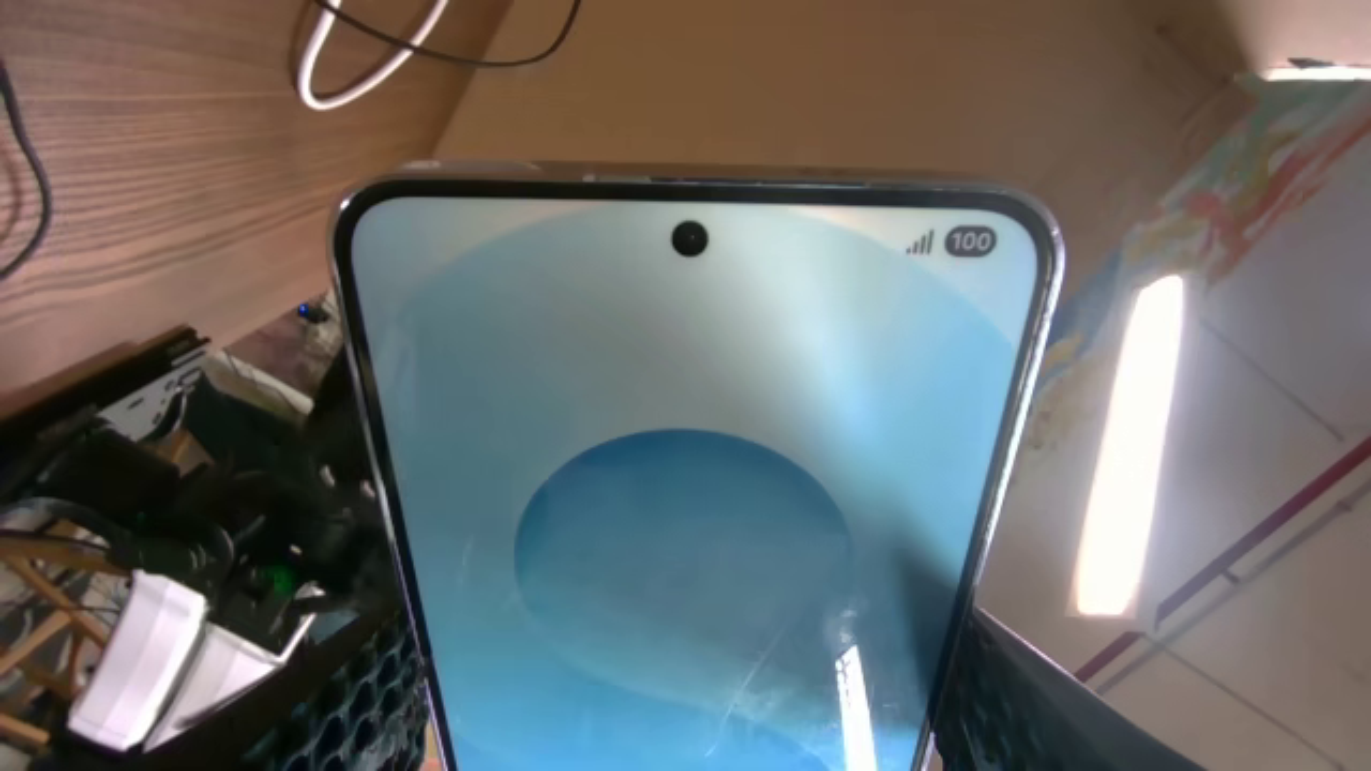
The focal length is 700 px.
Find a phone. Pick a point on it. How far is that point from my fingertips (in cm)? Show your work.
Where the fingertips would meet: at (679, 634), depth: about 9.5 cm
Phone: at (692, 373), depth: about 7.6 cm
Forward = object depth - fingertip depth = 7.6 - 9.5 = -1.9 cm
Right of the fingertips: about 0.2 cm
Down from the fingertips: about -3.5 cm
Straight-line distance = sqrt(forward^2 + right^2 + down^2) = sqrt((-1.9)^2 + 0.2^2 + (-3.5)^2) = 4.0 cm
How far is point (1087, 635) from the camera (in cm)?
275.9
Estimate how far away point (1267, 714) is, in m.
2.69
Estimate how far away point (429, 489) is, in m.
0.08
